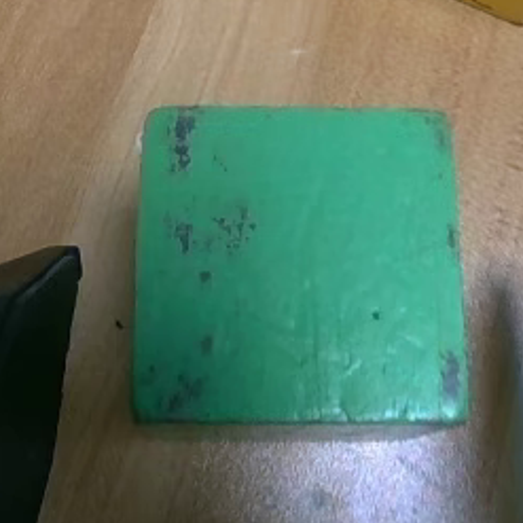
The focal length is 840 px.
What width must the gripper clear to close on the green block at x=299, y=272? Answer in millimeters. It measures about 38 mm.
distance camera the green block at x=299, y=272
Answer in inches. It's about 3.9 in away.
